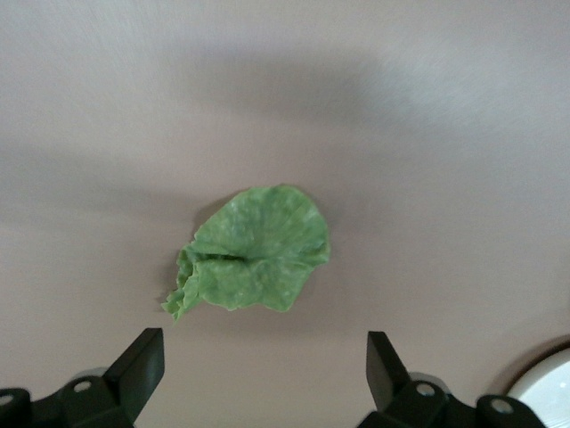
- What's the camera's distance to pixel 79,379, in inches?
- 4.3 in.
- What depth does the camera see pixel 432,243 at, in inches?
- 12.5 in.
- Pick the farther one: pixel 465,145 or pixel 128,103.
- Pixel 465,145.
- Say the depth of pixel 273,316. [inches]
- 12.7 in.
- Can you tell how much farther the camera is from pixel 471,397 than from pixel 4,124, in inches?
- 8.6 in.
